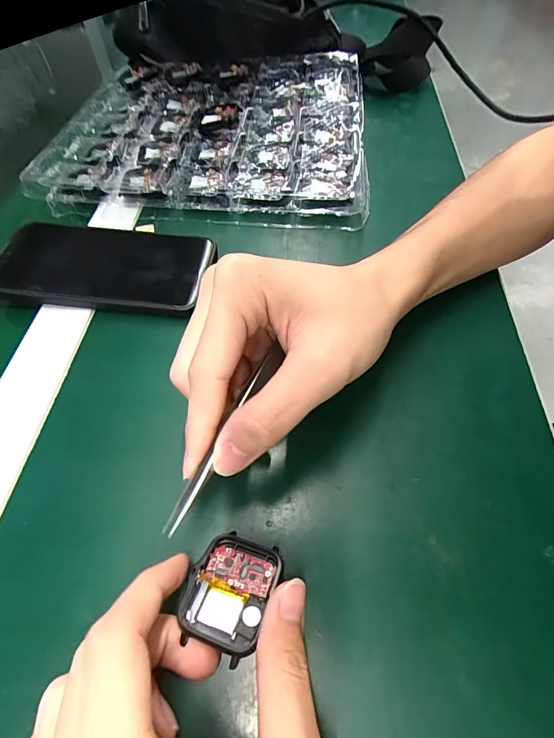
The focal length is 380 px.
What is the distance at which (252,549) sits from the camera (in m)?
0.182

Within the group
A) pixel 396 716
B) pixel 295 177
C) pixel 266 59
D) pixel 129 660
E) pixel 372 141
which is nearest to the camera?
pixel 129 660

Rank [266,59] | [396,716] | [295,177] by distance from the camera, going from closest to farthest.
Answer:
[396,716], [295,177], [266,59]

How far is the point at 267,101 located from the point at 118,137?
174 millimetres

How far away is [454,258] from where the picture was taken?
234 millimetres

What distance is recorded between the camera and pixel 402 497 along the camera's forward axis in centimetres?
20.2

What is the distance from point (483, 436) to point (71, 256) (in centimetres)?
30.1

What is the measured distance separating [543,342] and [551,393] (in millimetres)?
157

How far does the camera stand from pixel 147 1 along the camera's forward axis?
463mm

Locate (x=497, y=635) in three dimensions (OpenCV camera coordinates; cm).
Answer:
(9.6, 11.6, 16.5)

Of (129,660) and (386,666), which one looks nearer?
(129,660)

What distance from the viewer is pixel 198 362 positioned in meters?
0.162

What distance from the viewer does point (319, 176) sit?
336mm

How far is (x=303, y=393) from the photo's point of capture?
158mm

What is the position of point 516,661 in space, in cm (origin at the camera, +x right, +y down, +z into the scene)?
(10.0, 12.3, 15.9)

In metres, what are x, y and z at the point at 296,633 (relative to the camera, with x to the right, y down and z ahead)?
(0.008, 0.104, 0.149)

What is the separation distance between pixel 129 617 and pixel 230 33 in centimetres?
61.8

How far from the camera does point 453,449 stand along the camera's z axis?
0.691 feet

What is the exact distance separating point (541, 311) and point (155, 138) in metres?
1.200

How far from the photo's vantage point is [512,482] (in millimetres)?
203

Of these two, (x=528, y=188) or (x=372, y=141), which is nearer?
(x=528, y=188)

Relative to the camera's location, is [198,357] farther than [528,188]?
No

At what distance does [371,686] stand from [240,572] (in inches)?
2.78
